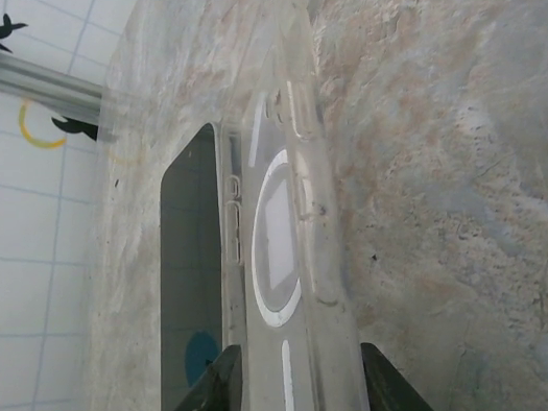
From the lens, the phone seen at (189, 260) is about 19 cm away.
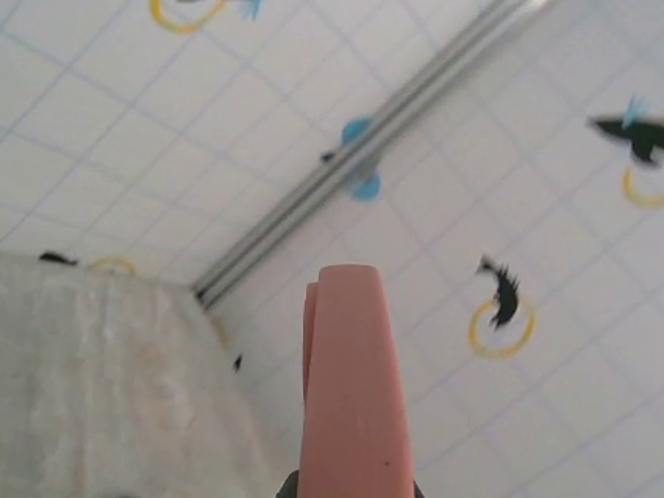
From the lens, the pink phone case seen at (355, 459) is about 7 cm away.
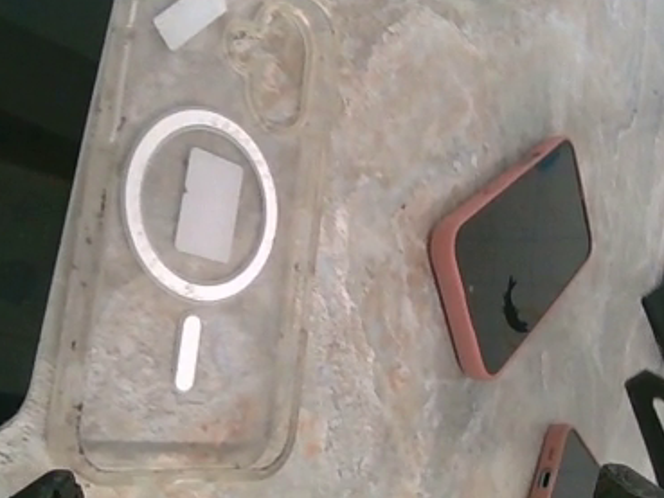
From the lens, the surface at (44, 69) is about 16 cm away.
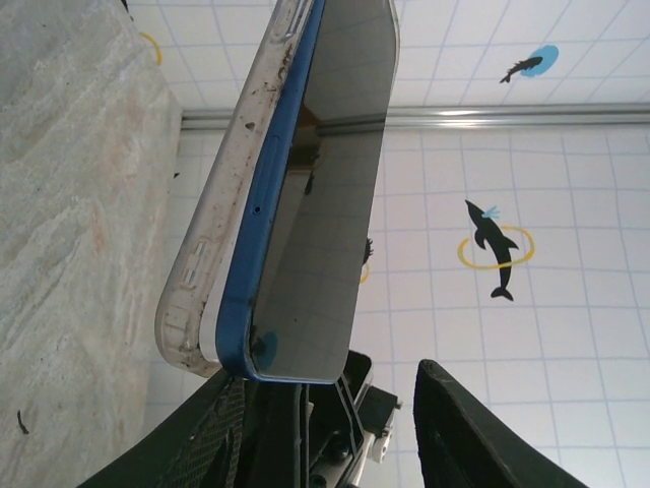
From the lens, the surface at (545, 21) is about 57 cm away.
